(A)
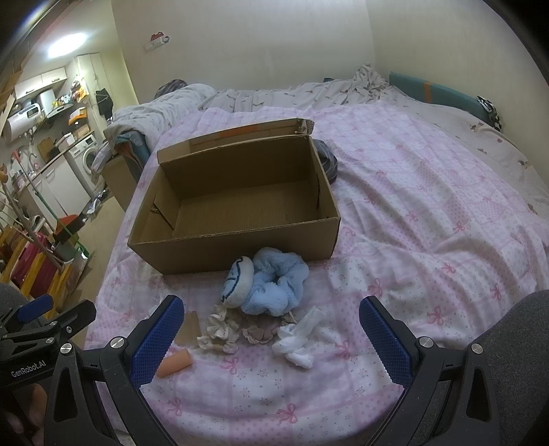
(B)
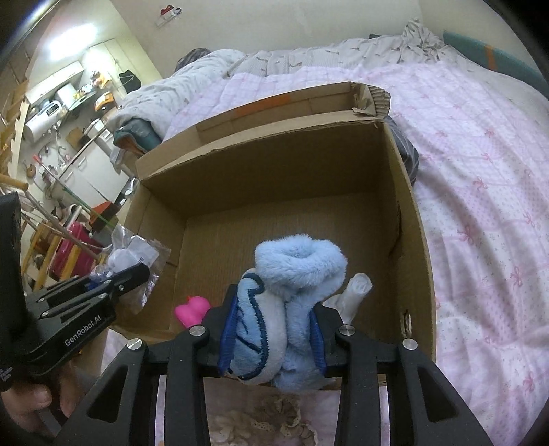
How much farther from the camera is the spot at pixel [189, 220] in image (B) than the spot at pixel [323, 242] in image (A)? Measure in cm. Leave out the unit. 4.2
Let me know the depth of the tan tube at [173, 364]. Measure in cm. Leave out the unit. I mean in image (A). 19.7
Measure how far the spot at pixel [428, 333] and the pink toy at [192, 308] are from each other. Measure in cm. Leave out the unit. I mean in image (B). 21.2
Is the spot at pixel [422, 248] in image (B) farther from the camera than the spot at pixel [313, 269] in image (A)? no
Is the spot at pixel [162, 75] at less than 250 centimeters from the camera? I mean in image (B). yes
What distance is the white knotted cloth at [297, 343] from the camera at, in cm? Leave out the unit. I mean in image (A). 19.6
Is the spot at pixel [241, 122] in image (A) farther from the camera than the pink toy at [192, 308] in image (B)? yes
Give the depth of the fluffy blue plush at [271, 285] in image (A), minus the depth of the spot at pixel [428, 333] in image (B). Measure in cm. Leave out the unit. 14.5
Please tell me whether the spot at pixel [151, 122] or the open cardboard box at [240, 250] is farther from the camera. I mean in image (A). spot at pixel [151, 122]
